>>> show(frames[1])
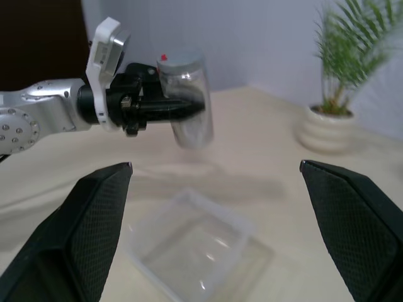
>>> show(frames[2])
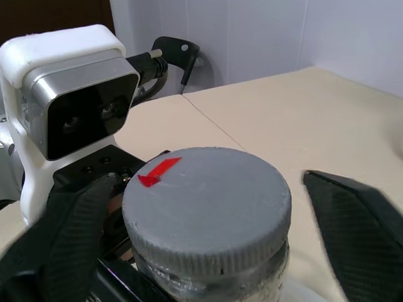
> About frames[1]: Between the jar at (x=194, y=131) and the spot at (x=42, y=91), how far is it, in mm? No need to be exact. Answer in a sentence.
The direct distance between the spot at (x=42, y=91) and the jar at (x=194, y=131) works out to 166 millimeters.
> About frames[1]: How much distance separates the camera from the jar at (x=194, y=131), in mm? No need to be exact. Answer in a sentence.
From where the picture was taken, the jar at (x=194, y=131) is about 289 millimeters away.
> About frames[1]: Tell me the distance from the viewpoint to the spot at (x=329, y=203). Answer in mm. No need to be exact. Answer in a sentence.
The spot at (x=329, y=203) appears at a camera distance of 82 millimeters.
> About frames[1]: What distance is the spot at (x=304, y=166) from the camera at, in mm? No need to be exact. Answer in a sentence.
Along the camera's viewing axis, the spot at (x=304, y=166) is 102 millimeters out.
